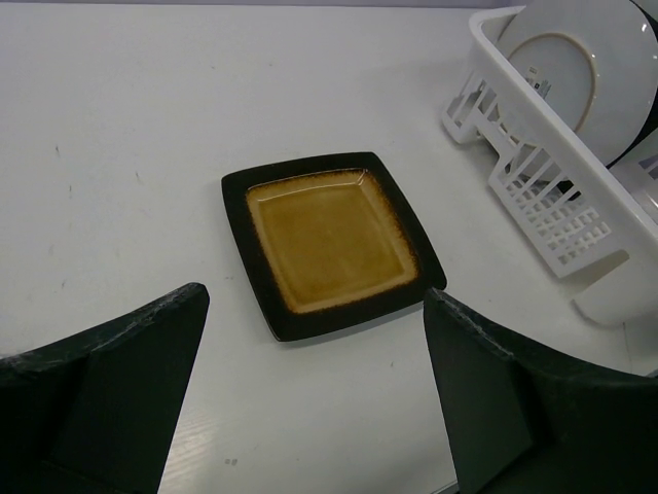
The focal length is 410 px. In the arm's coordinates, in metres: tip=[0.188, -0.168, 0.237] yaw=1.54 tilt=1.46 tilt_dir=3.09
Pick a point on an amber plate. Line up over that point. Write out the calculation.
Amber plate: pixel (334, 246)
Going straight down, the gripper lands at: (253, 413)
Offset right in the picture: about 0.066 m
Offset up in the picture: about 0.169 m
Picture right, in the arm's axes = (cos(yaw), sin(yaw)) = (cos(1.54), sin(1.54)) = (0.031, 1.000)
Picture up, in the arm's axes = (-sin(yaw), cos(yaw)) = (-1.000, 0.031)
Move = offset right * picture right + offset up * picture up = 0.066 * (0.031, 1.000) + 0.169 * (-1.000, 0.031) = (-0.167, 0.071) m
Target = tip + move = (0.188, -0.168) + (-0.167, 0.071) = (0.021, -0.097) m
Length of the move = sqrt((-0.167)^2 + 0.071^2) = 0.181 m
Lined up before moving (within 0.02 m)? 0.181 >= 0.02, so no
